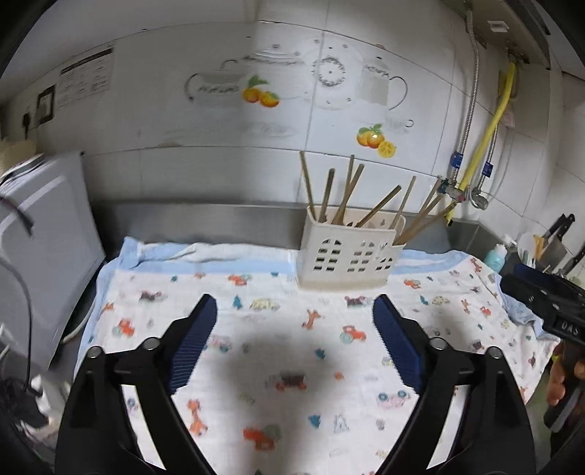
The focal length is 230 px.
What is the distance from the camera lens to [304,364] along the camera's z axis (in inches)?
11.02

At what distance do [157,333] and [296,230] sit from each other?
32.6 cm

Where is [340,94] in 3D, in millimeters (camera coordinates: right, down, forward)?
(86, -265, 353)

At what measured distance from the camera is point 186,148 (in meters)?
0.361

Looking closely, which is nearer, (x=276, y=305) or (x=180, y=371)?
(x=180, y=371)

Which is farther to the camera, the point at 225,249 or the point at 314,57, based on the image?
the point at 225,249

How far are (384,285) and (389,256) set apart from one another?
84 mm

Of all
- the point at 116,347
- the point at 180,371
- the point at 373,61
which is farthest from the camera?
the point at 373,61

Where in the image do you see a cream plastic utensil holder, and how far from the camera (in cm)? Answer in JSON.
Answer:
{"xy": [349, 256], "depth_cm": 37.4}

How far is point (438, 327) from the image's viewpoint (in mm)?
351

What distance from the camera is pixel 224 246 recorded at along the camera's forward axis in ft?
1.410

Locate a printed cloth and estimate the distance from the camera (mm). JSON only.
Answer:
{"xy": [293, 347], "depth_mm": 303}

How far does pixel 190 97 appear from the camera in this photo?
0.311 meters

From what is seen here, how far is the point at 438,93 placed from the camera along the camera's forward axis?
0.361 m

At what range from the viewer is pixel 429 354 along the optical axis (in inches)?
2.54

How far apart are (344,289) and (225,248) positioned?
0.246 m

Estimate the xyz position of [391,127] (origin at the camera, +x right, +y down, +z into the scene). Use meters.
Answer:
(0.202, -0.228, 0.401)

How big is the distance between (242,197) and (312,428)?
1.346 feet

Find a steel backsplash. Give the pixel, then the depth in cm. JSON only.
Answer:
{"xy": [201, 219], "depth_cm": 41.3}

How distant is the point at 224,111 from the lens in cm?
33.9
